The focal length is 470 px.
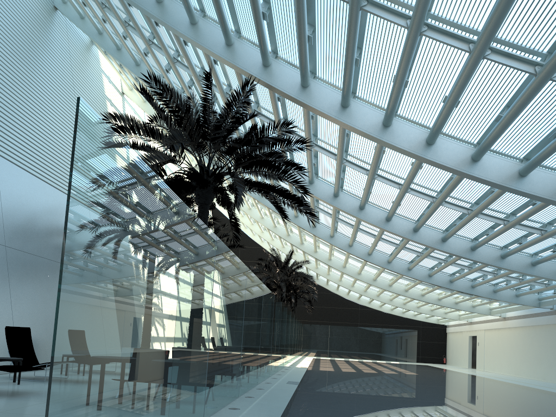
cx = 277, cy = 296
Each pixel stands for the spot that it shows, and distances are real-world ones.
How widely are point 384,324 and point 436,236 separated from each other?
81.9 ft

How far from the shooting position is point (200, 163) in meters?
10.5

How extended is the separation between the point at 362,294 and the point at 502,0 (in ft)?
93.1

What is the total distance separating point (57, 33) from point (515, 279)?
63.9 feet

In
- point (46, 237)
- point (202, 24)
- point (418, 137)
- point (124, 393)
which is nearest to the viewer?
point (124, 393)

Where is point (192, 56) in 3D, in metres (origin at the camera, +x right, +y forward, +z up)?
(-2.39, 13.22, 6.71)

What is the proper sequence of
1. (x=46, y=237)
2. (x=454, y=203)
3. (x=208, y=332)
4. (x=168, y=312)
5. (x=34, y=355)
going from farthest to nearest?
(x=46, y=237), (x=454, y=203), (x=34, y=355), (x=208, y=332), (x=168, y=312)

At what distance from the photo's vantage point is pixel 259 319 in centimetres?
1196

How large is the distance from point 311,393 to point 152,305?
24.7 feet

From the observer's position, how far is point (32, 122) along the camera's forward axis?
14611 mm

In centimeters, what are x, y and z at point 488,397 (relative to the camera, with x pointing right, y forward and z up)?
(583, 1311, -279)

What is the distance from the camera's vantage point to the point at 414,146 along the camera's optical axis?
9621 mm

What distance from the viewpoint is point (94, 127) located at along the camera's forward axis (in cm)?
319

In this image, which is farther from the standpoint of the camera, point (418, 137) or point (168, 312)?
point (418, 137)

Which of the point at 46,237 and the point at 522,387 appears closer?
the point at 46,237

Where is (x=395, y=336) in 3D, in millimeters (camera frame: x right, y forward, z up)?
(9502, 38265, -3259)

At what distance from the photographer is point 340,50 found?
874 centimetres

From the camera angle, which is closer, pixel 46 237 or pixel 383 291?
pixel 46 237

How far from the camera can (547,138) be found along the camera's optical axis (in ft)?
28.0

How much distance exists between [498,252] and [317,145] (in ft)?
22.7

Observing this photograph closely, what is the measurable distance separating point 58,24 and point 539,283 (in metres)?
20.5

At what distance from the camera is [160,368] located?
15.6 feet

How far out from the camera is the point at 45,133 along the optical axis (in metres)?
15.3
